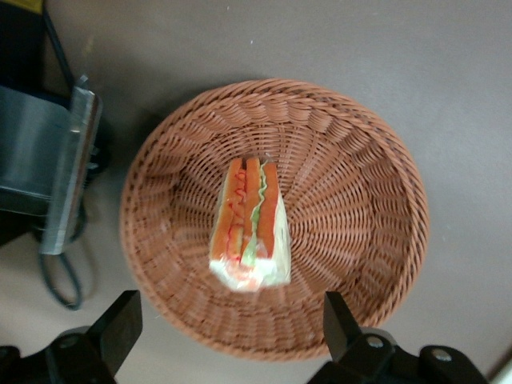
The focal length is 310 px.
Q: whats the distance gripper tips -> the sandwich seen at column 250, row 227
Options: 0.011 meters | 0.022 meters | 0.077 meters | 0.041 meters
A: 0.077 meters
Q: Shift the hand to face the basket seen at column 352, row 207: how much over and up or down?
Options: left by 0.111 meters, up by 0.014 meters | right by 0.111 meters, up by 0.014 meters
A: right by 0.111 meters, up by 0.014 meters
Q: How far is it, along the gripper's heading, from the fingertips to the basket seen at column 352, row 207?
Options: 0.163 meters | 0.277 meters
A: 0.163 meters
